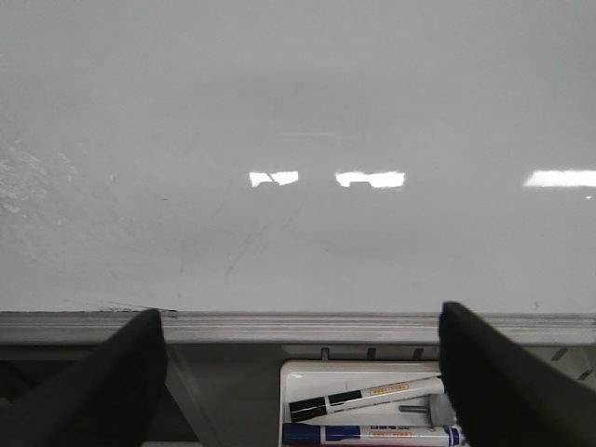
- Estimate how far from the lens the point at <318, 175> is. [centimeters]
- approx. 26 cm
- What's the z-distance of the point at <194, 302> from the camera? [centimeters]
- approx. 28 cm
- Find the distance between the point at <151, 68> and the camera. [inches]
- approx. 10 in
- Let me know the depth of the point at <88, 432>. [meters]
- approx. 0.07 m
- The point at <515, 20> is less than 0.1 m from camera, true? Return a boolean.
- false
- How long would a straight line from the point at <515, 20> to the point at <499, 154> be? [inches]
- approx. 3 in
